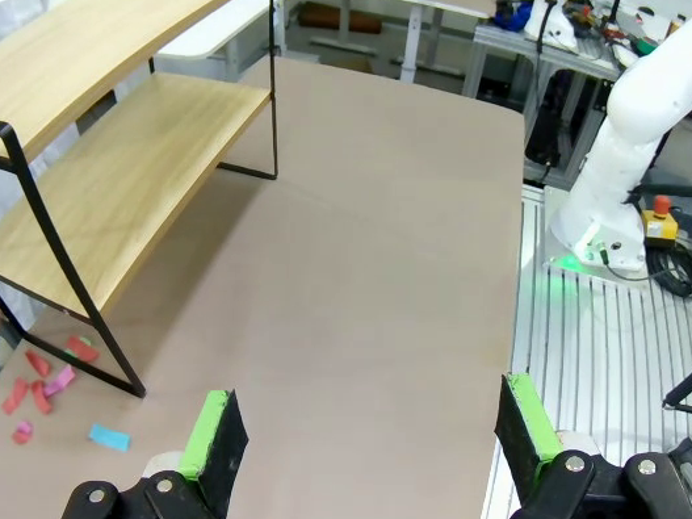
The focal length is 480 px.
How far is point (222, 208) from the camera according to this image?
702 millimetres

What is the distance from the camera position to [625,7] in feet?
7.87

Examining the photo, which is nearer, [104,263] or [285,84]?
[104,263]

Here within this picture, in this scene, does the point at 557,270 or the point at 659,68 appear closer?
the point at 659,68

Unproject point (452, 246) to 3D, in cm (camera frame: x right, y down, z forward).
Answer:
(15.6, -1.9, 68.7)

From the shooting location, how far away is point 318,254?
2.156 feet

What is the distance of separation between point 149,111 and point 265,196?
0.23 meters

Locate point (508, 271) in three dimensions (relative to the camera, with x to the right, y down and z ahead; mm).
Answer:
(235, 18, 663)

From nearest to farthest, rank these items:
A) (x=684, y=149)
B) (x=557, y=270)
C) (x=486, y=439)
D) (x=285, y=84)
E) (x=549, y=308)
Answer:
(x=486, y=439) → (x=549, y=308) → (x=557, y=270) → (x=285, y=84) → (x=684, y=149)

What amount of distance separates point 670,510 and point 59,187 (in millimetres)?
586

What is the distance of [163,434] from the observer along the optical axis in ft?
1.55

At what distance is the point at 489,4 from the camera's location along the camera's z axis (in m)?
1.80

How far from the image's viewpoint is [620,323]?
2.579ft

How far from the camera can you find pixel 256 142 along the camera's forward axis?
812 mm

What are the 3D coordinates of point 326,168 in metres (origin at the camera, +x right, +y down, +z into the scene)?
(-0.032, -0.149, 0.777)

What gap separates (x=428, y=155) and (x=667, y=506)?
796 mm

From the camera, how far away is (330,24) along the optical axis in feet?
10.34

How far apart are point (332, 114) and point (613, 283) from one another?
0.65 m

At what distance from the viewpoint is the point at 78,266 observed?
16.22 inches

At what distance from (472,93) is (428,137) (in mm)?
1305

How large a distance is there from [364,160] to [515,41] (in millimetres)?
1388

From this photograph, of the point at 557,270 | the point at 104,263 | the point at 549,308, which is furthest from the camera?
the point at 557,270
